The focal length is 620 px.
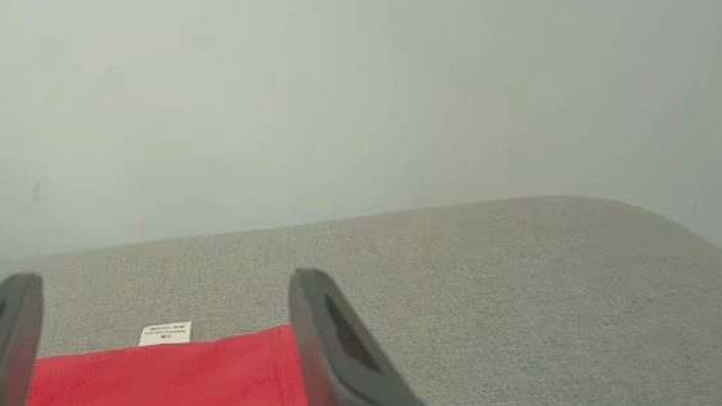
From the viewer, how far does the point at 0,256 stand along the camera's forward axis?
1.777ft

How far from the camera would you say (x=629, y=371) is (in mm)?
305

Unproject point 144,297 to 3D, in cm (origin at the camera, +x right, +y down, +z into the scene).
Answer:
(-12.2, 5.4, 33.9)

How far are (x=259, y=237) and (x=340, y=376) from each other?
1.155ft

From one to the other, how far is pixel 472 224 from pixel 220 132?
242 millimetres

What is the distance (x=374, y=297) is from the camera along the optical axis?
1.143 feet

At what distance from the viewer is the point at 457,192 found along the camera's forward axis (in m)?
0.648

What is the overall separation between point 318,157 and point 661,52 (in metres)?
0.319

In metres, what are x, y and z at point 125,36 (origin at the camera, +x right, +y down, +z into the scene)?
(-0.198, -0.146, 0.516)

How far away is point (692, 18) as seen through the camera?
650mm

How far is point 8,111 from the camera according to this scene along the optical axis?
50.5cm

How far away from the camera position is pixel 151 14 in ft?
1.695

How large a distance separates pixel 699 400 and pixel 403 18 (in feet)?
1.280

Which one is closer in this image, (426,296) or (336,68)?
(426,296)

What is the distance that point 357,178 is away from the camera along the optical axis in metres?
0.617

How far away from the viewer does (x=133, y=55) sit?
52.2 cm

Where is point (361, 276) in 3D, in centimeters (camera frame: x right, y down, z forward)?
(0.0, 4.3, 37.2)

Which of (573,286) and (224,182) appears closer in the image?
(573,286)

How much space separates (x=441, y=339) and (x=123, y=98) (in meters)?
0.366

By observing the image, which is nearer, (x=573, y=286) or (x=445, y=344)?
(x=445, y=344)

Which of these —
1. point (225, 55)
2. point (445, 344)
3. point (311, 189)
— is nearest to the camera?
point (445, 344)

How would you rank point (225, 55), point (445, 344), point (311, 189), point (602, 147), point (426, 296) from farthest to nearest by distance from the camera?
point (602, 147) → point (311, 189) → point (225, 55) → point (426, 296) → point (445, 344)

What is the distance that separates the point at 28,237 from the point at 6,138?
0.099 metres
